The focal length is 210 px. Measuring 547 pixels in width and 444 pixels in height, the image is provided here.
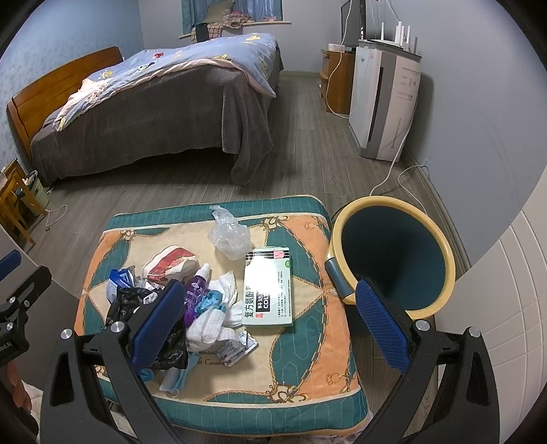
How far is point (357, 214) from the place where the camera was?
0.393 meters

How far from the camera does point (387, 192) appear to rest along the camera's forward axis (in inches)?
31.83

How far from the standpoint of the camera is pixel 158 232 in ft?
1.300

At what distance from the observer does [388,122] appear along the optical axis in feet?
2.682

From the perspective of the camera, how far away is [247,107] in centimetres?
68.9

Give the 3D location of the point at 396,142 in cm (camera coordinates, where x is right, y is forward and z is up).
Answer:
(62.0, 88.3, 39.8)

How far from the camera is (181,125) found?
725mm

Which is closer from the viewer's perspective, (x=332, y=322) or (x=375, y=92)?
(x=332, y=322)

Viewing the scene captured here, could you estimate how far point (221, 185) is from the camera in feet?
2.820

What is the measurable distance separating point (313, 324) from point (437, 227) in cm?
32.2

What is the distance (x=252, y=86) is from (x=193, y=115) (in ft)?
0.819

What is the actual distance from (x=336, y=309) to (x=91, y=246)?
3.118 ft

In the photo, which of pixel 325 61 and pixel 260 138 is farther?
pixel 325 61

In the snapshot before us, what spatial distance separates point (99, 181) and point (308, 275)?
52.78 inches

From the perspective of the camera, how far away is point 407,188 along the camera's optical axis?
825mm

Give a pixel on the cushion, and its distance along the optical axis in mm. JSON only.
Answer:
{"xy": [307, 343], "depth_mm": 254}

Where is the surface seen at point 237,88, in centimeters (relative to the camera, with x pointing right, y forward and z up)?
(-12.2, 61.5, 45.6)

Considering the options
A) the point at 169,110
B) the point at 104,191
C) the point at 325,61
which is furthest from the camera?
the point at 325,61
